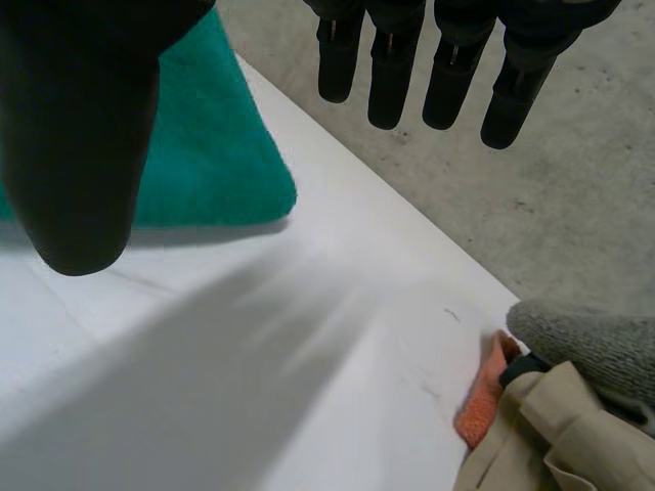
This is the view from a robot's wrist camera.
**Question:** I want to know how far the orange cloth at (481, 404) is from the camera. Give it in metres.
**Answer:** 0.280 m

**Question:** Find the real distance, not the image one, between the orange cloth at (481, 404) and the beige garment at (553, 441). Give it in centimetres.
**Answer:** 5.8 cm

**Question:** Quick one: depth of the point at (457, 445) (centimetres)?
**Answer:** 26.6 cm

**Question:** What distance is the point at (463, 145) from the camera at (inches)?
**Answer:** 23.9 in

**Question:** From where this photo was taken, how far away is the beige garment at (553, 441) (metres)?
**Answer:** 0.226 m

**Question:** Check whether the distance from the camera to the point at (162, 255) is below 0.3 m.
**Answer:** Yes

